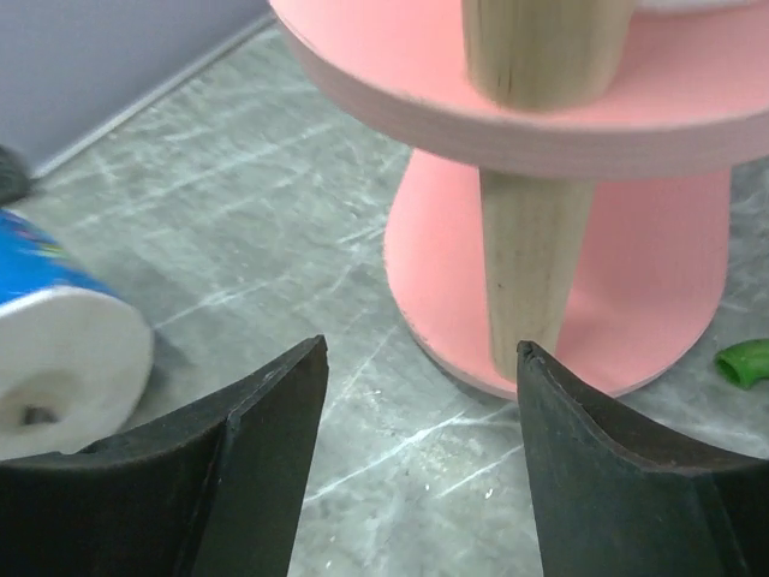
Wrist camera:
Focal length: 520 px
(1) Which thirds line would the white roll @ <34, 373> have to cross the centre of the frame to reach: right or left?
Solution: right
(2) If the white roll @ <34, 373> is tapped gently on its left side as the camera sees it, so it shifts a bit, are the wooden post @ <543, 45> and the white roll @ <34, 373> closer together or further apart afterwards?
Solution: closer together
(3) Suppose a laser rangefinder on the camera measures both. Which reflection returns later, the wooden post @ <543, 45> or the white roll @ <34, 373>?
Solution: the white roll
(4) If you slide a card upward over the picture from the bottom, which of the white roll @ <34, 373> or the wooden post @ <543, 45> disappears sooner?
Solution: the white roll
